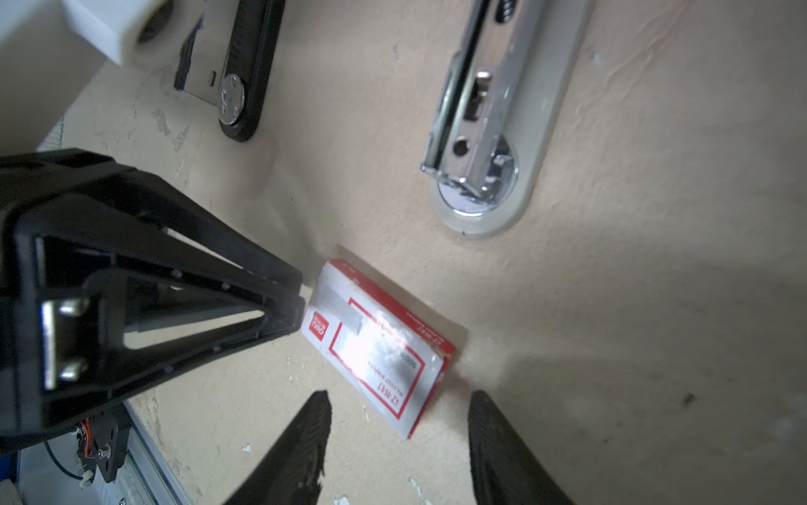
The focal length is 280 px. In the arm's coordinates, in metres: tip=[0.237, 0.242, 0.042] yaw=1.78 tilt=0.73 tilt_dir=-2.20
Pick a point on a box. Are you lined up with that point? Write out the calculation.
Box: at (376, 344)
Spot straight below the gripper: (418, 391)
Offset right in the picture ≈ -0.019 m
Offset up in the picture ≈ 0.014 m
Picture right, in the arm's axes = (cos(yaw), sin(yaw)) = (cos(1.78), sin(1.78)) = (-0.208, 0.978)
Picture up, in the arm's axes = (-sin(yaw), cos(yaw)) = (-0.978, -0.208)
Move = offset right × picture right + offset up × picture up = -0.019 × (-0.208, 0.978) + 0.014 × (-0.978, -0.208) = (-0.010, -0.021) m
Target = tip + move = (0.237, 0.242) + (-0.010, -0.021) = (0.227, 0.221) m
Distance to move = √((-0.010)² + (-0.021)²) = 0.023 m
Lined up (within 0.02 m)? 0.023 ≥ 0.02, so no
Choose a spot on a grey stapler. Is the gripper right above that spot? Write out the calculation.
Grey stapler: at (493, 131)
Spot straight below the gripper: (418, 391)
Offset right in the picture ≈ 0.033 m
Offset up in the picture ≈ 0.081 m
Picture right, in the arm's axes = (cos(yaw), sin(yaw)) = (cos(1.78), sin(1.78)) = (-0.208, 0.978)
Picture up, in the arm's axes = (-sin(yaw), cos(yaw)) = (-0.978, -0.208)
Move = offset right × picture right + offset up × picture up = 0.033 × (-0.208, 0.978) + 0.081 × (-0.978, -0.208) = (-0.086, 0.015) m
Target = tip + move = (0.237, 0.242) + (-0.086, 0.015) = (0.151, 0.257) m
Distance to move = √((-0.086)² + 0.015²) = 0.087 m
Lined up (within 0.02 m)? 0.087 ≥ 0.02, so no
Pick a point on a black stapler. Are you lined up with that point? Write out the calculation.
Black stapler: at (245, 65)
Spot straight below the gripper: (418, 391)
Offset right in the picture ≈ -0.114 m
Offset up in the picture ≈ 0.159 m
Picture right, in the arm's axes = (cos(yaw), sin(yaw)) = (cos(1.78), sin(1.78)) = (-0.208, 0.978)
Picture up, in the arm's axes = (-sin(yaw), cos(yaw)) = (-0.978, -0.208)
Move = offset right × picture right + offset up × picture up = -0.114 × (-0.208, 0.978) + 0.159 × (-0.978, -0.208) = (-0.132, -0.145) m
Target = tip + move = (0.237, 0.242) + (-0.132, -0.145) = (0.105, 0.097) m
Distance to move = √((-0.132)² + (-0.145)²) = 0.196 m
Lined up (within 0.02 m)? 0.196 ≥ 0.02, so no
